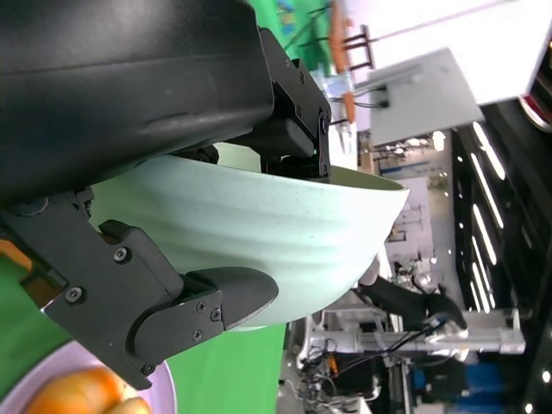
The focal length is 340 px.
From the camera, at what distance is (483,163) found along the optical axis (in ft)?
16.80

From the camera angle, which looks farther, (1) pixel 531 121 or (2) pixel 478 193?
(2) pixel 478 193

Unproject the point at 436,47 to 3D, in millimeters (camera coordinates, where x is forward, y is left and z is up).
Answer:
(1732, -806, 837)

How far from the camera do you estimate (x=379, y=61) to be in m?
1.81

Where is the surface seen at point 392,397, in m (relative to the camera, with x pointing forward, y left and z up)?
(2.833, -0.943, -1.608)

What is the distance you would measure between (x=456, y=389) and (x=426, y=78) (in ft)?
9.12

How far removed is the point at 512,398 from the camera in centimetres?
525.4

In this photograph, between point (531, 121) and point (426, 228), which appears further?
point (426, 228)

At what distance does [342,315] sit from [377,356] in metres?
0.65

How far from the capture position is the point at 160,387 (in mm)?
355

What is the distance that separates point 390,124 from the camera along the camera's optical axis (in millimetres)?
1205

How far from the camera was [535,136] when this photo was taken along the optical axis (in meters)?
4.45

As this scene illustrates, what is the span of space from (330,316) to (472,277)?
11.229 ft

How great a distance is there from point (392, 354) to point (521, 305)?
163.01 inches

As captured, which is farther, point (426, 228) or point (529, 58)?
point (426, 228)

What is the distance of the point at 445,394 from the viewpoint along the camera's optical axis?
2915 mm

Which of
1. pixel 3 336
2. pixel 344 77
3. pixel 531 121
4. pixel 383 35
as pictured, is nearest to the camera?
pixel 3 336

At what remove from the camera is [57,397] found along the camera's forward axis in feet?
0.81

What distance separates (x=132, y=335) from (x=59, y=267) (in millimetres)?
29

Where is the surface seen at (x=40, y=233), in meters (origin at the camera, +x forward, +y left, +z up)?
(0.079, 0.057, -0.006)

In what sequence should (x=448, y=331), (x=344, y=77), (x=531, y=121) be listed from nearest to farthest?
(x=344, y=77) < (x=448, y=331) < (x=531, y=121)

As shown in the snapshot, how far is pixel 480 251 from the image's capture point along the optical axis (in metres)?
5.39
